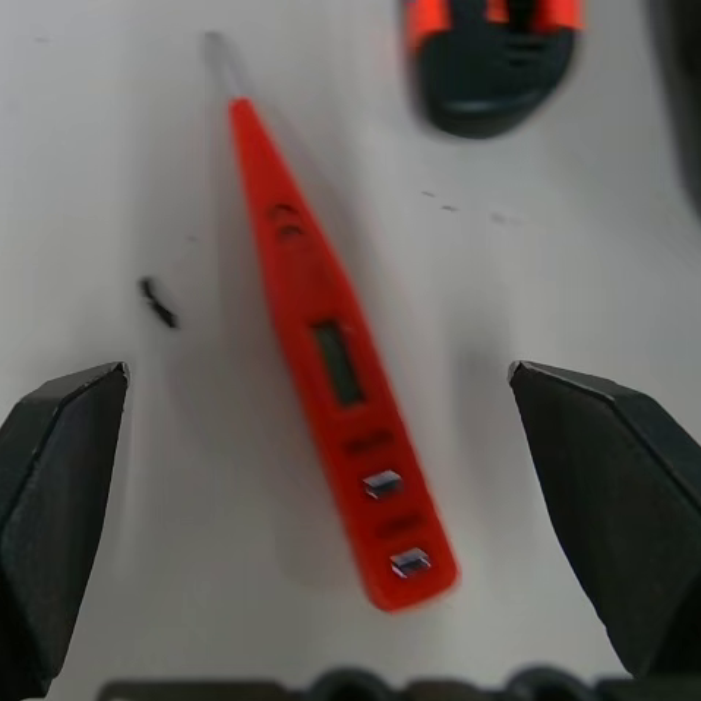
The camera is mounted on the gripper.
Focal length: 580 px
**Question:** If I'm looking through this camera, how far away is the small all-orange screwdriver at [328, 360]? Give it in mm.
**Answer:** I'd say 105 millimetres.

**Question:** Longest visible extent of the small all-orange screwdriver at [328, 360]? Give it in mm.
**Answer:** Roughly 120 millimetres.

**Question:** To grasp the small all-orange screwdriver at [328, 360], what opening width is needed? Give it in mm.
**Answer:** I'd put it at 16 millimetres.

